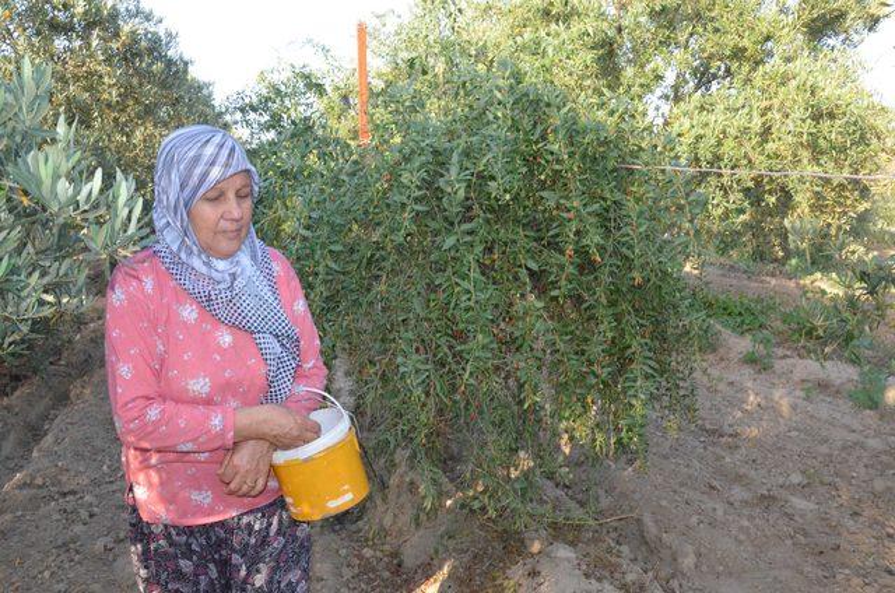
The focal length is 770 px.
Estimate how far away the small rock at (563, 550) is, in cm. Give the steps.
Endpoints: (546, 549), (576, 555)
Physical span ≈ 12.6 cm
Apparent span = √((576 - 546)² + (555 - 549)²) = 31 px
Depth = focal length × physical span / apparent span = 770 × 12.6 / 31 = 313.0 cm
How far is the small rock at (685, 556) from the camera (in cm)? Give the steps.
Endpoints: (685, 542), (685, 573)
Physical span ≈ 14.0 cm
Apparent span = 573 - 542 = 31 px
Depth = focal length × physical span / apparent span = 770 × 14.0 / 31 = 347.7 cm
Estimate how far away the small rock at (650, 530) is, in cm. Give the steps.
Endpoints: (640, 515), (660, 550)
Physical span ≈ 19.0 cm
Apparent span = √((660 - 640)² + (550 - 515)²) = 40 px
Depth = focal length × physical span / apparent span = 770 × 19.0 / 40 = 365.8 cm
